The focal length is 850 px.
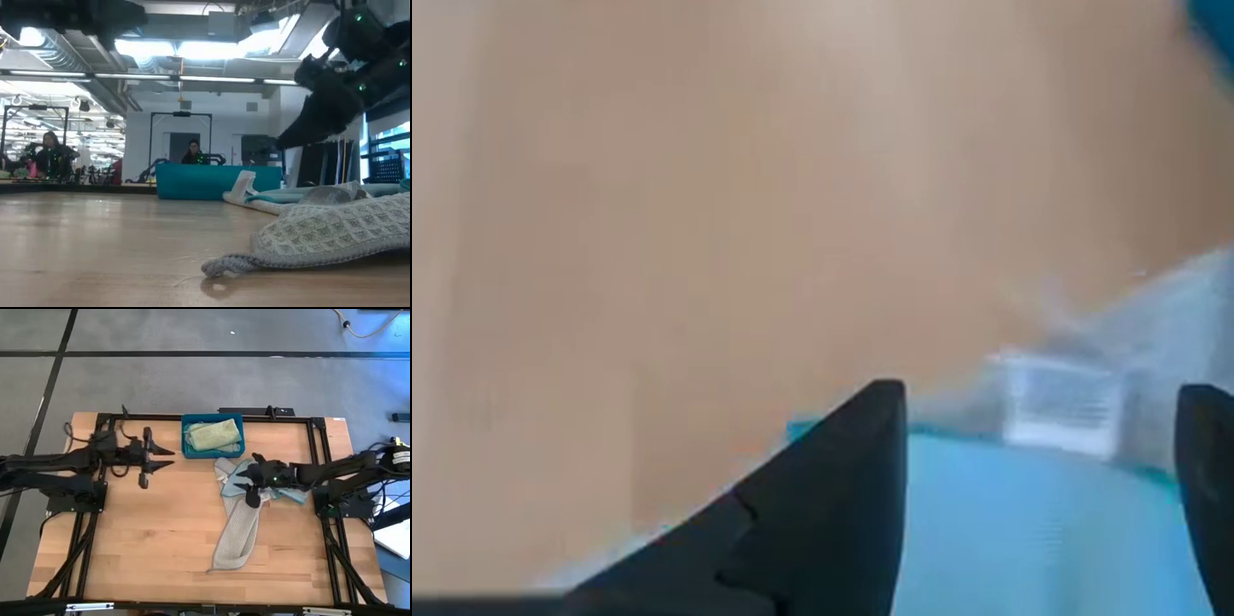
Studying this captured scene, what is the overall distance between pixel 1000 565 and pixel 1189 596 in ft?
0.125

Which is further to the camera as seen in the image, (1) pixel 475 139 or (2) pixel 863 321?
(1) pixel 475 139

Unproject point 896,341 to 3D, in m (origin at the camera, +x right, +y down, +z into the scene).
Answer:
(0.020, 0.009, 0.227)

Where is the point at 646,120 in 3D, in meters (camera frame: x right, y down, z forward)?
(-0.055, -0.061, 0.287)

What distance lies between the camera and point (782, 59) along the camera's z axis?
297mm

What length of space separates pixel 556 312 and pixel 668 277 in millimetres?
31

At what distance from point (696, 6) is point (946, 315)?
0.164 metres

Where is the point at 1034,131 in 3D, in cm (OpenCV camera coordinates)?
(6.8, -5.7, 26.3)

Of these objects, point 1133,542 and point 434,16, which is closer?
point 1133,542

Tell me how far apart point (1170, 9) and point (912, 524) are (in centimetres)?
27.8

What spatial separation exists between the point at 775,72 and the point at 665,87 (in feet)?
0.120

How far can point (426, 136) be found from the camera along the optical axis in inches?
11.68

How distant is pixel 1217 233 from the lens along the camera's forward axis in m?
0.231

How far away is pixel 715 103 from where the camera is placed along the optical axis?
0.288 meters

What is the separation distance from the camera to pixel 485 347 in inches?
9.63

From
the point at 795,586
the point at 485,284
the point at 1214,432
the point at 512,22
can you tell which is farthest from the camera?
the point at 512,22

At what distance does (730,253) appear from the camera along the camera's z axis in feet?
0.823

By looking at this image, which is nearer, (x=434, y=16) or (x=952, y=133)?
(x=952, y=133)

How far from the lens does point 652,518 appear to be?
20.9 cm

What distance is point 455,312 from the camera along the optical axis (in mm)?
252

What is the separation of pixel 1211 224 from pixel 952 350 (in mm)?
88

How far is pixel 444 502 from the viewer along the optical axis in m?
0.220

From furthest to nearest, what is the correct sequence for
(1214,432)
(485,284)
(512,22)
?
(512,22)
(485,284)
(1214,432)
